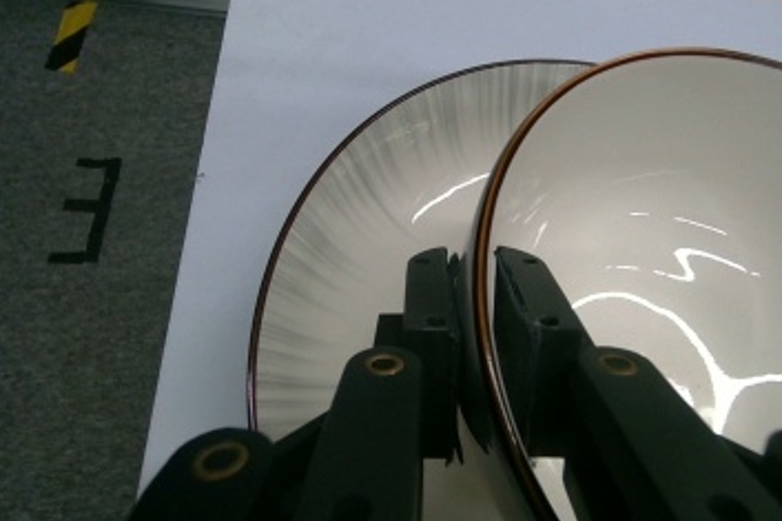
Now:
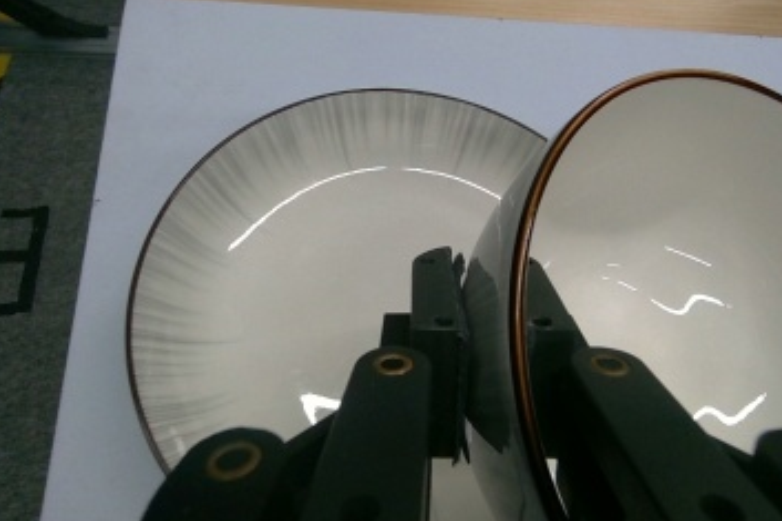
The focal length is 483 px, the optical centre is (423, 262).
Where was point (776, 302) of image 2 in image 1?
out of view
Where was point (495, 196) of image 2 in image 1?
[694, 213]
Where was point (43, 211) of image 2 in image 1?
[115, 163]
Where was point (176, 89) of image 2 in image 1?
[299, 41]
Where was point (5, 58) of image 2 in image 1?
[92, 6]
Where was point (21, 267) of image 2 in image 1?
[91, 217]
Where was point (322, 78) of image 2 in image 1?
[471, 42]
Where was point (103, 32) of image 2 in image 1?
out of view
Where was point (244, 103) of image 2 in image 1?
[379, 64]
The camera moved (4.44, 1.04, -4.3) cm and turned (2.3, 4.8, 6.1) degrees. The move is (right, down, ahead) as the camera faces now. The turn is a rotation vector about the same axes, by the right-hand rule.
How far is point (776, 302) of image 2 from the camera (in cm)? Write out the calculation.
In image 1: out of view, so can't triangulate
Depth ≈ 10.9 cm
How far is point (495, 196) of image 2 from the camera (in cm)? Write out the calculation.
In image 1: (694, 213)
Lens distortion: small
Without the rotation = (694, 213) rotated by (-2.3, -4.8, -6.1) degrees = (637, 209)
Shift in x = 637 − 495 = 142 px
Pixels from centre = 637 − 423 = 214 px
Depth = (focal length × move right − pixels from centre × move ahead) / shift = (483 × 4.44 − 214 × (-4.3)) / 142 = (2144.52 − (-920.2)) / 142 = 3064.72 / 142 = 21.6 cm
